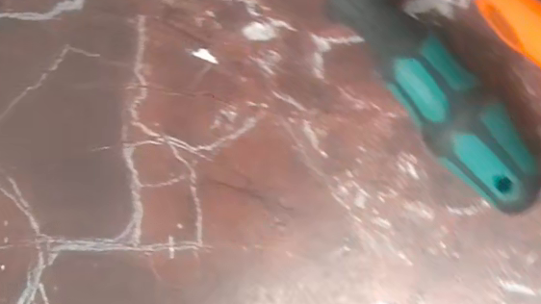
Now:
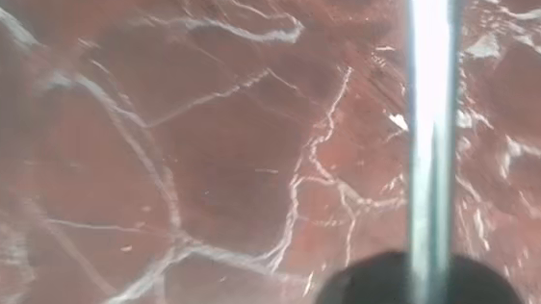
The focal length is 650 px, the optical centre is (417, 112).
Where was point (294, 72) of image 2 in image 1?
[91, 40]
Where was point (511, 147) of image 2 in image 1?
[318, 44]
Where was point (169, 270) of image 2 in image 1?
[46, 275]
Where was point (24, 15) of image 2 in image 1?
out of view
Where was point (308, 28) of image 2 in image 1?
out of view
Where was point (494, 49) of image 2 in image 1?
out of view
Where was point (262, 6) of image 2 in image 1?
out of view
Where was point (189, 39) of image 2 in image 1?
out of view
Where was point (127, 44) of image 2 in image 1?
out of view
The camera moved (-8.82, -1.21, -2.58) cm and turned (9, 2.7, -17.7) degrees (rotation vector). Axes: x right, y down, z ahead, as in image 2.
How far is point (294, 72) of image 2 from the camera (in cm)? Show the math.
Match in image 1: (91, 40)
Lens distortion: small
Without the rotation = (91, 40) rotated by (-9, -2.7, 17.7) degrees = (80, 39)
Disparity in x = 80 - 294 = -214 px
Pixels from centre = 80 - 417 = -337 px
Depth = (focal length * move right - pixels from centre * move ahead) / disparity = (650 * (-8.82) - (-337) * (-2.58)) / (-214) = (-5733 - 869.46) / (-214) = -6602.46 / (-214) = 30.9 cm
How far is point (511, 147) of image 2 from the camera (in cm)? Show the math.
Match in image 1: (318, 44)
Lens distortion: small
Without the rotation = (318, 44) rotated by (-9, -2.7, 17.7) degrees = (298, 113)
Disparity in x = 298 - 511 = -213 px
Pixels from centre = 298 - 417 = -119 px
Depth = (focal length * move right - pixels from centre * move ahead) / disparity = (650 * (-8.82) - (-119) * (-2.58)) / (-213) = (-5733 - 307.02) / (-213) = -6040.02 / (-213) = 28.4 cm
